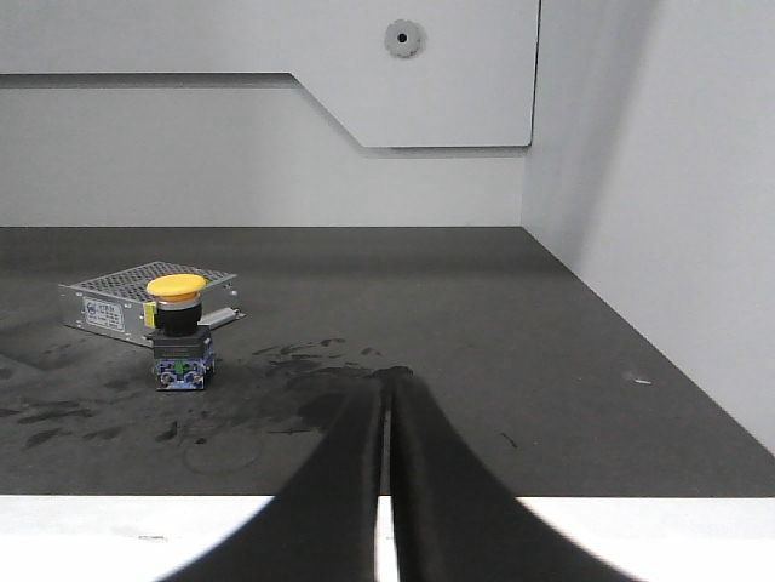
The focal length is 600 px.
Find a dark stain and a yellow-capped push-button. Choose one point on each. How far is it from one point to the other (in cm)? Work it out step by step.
Dark stain: at (171, 433), depth ≈ 36.7 cm
Yellow-capped push-button: at (171, 287), depth ≈ 40.2 cm
Offset across the image ≈ 8.8 cm
Depth offset = 40.2 - 36.7 = 3.5 cm
Distance = sqrt(offset across the image^2 + depth offset^2) = sqrt(8.8^2 + 3.5^2) = 9.5 cm
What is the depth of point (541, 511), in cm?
25.9
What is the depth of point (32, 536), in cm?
24.8
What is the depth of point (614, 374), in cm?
44.4
